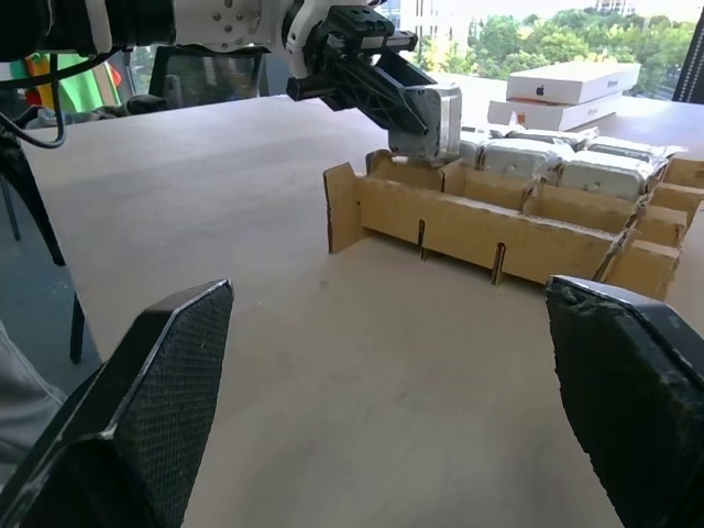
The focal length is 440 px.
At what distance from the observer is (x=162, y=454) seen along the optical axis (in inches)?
2.54

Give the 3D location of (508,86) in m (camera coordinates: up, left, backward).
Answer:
(0.208, -0.190, -0.509)

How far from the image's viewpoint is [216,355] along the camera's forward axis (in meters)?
0.090

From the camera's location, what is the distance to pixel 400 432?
5.87 inches

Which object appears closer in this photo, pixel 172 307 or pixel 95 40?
pixel 172 307

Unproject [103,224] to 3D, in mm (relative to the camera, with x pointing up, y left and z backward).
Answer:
(27, 174, -307)

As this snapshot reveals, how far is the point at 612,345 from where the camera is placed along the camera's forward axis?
0.072 m

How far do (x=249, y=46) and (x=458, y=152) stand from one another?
0.167 m

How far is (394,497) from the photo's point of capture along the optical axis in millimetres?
128

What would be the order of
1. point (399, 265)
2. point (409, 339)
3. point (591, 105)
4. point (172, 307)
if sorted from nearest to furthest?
point (172, 307)
point (409, 339)
point (399, 265)
point (591, 105)

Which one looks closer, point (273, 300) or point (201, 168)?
point (273, 300)

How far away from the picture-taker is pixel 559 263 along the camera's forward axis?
20.8 centimetres

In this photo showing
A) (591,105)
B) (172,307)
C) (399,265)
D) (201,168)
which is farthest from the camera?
(591,105)

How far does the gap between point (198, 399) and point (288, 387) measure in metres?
0.093

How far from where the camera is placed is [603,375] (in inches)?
2.92

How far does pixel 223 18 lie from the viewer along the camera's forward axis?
0.279 m

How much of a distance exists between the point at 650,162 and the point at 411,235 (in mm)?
146

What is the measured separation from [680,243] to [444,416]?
0.521 ft

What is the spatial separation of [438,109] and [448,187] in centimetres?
4.5

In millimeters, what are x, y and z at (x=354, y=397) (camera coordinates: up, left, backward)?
(-51, -3, -163)

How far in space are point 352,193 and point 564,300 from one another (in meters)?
0.188

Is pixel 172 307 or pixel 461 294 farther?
pixel 461 294

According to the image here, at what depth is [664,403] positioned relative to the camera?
0.060m
